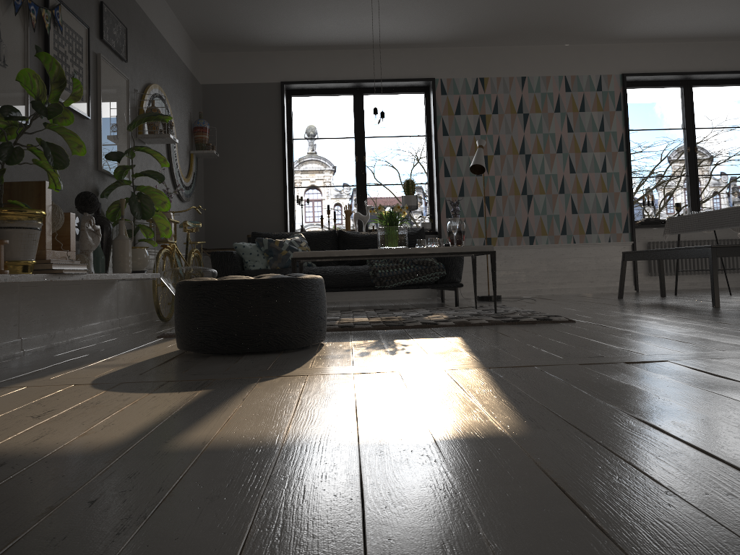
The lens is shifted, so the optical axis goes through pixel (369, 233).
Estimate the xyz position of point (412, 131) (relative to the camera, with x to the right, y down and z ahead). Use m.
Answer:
(2.58, -6.21, 38.99)

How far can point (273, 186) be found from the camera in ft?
24.6

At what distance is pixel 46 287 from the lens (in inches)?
138

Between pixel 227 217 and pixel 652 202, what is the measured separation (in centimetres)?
508

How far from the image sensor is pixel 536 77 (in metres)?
7.69

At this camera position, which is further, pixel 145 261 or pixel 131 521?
pixel 145 261

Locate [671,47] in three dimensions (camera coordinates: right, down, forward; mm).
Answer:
(3666, -2266, 7768)

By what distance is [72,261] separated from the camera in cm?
320

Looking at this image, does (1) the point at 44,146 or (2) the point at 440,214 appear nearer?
(1) the point at 44,146

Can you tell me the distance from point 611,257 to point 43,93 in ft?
21.2

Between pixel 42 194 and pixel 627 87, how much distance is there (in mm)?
7033

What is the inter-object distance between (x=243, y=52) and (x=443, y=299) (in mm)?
3743

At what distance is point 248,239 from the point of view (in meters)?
7.09

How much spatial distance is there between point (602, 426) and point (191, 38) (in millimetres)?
6747

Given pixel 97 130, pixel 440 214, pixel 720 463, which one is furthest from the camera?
pixel 440 214

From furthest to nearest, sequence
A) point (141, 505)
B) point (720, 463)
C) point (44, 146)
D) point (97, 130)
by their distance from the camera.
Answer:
point (97, 130)
point (44, 146)
point (720, 463)
point (141, 505)

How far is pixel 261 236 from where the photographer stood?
637 cm

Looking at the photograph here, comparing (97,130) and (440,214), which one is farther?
(440,214)

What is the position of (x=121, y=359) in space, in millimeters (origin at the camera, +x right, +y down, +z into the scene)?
(-1105, 560, 2846)

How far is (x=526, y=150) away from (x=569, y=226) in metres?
1.04

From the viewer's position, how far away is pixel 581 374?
6.62 feet

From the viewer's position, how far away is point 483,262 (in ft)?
24.7

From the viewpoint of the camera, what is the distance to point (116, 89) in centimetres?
465
